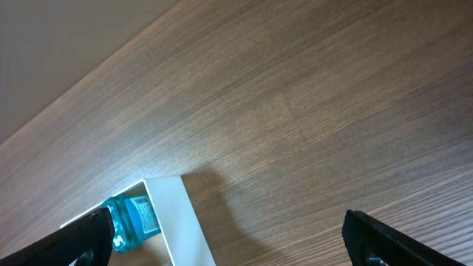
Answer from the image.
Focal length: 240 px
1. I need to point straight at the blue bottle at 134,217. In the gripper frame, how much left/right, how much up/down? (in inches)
It's 5.7 in to the left and 7.2 in down in the gripper's frame.
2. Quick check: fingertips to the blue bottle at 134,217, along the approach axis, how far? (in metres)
Roughly 0.189 m.
